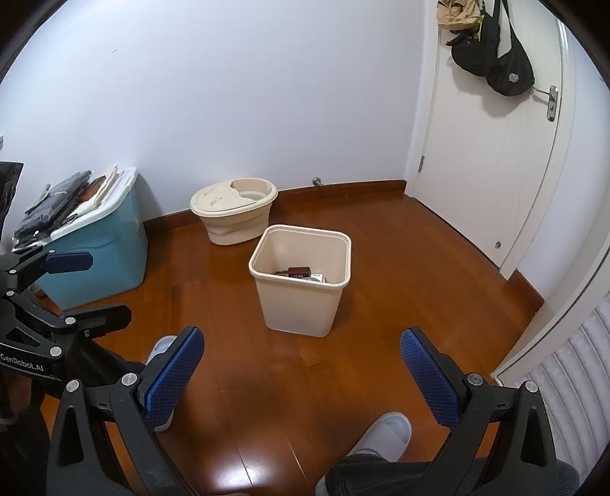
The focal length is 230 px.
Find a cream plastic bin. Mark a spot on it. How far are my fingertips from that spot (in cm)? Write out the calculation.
Where the fingertips would meet: at (304, 325), depth ≈ 12.9 cm
Cream plastic bin: at (295, 305), depth ≈ 59.1 cm
Ahead = object depth − fingertip depth = 59.1 − 12.9 = 46.2 cm
Right of the fingertips ≈ -2.0 cm
Down from the fingertips ≈ 7.8 cm
Straight-line distance = √(ahead² + right² + down²) = √(46.2² + (-2.0)² + 7.8²) = 46.9 cm
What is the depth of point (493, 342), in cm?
64.2
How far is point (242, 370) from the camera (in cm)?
59.8
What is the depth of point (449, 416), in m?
0.062
